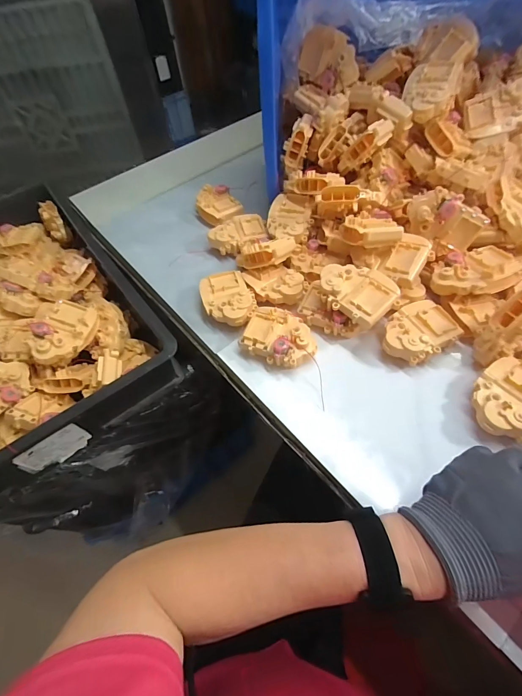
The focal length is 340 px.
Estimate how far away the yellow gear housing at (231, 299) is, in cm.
48.7
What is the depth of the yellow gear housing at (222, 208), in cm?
61.8
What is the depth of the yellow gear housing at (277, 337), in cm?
44.5
